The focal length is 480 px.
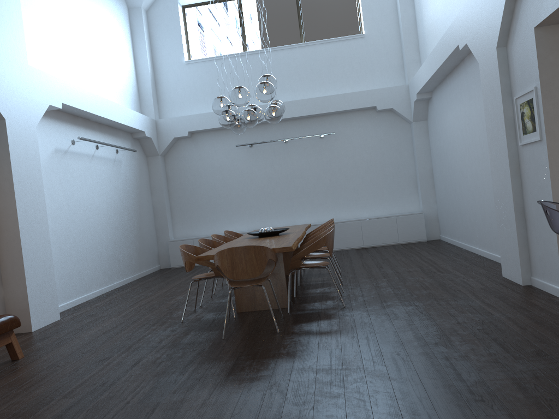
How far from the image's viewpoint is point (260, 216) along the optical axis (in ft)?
36.1

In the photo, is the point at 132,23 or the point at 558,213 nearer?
the point at 558,213

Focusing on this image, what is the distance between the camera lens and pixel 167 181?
441 inches

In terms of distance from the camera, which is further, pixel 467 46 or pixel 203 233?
pixel 203 233

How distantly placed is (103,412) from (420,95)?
8.37 m

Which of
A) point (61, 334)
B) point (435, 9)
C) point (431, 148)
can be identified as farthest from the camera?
point (431, 148)

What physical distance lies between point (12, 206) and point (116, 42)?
5420 mm

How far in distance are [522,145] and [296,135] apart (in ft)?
20.7

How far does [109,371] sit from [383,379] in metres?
2.20

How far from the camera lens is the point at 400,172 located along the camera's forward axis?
1064cm

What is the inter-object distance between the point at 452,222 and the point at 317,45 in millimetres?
4859

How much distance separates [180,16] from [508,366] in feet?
34.3

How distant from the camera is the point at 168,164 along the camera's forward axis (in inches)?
440

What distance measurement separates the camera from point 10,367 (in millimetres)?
4346

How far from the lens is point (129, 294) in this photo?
25.5ft

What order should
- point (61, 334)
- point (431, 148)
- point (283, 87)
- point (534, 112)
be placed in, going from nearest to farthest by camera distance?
point (534, 112) → point (61, 334) → point (431, 148) → point (283, 87)

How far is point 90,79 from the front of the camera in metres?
8.66

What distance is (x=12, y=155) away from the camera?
5776mm

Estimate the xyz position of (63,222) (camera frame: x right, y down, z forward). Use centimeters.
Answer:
(-323, 20, 723)

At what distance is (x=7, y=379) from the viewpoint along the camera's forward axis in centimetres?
400

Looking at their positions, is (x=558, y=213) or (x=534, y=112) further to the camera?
(x=534, y=112)

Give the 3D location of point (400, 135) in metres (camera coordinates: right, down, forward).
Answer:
(2.66, -1.62, 10.62)

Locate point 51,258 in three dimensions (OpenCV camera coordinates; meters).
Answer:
(-2.97, 0.64, 6.32)
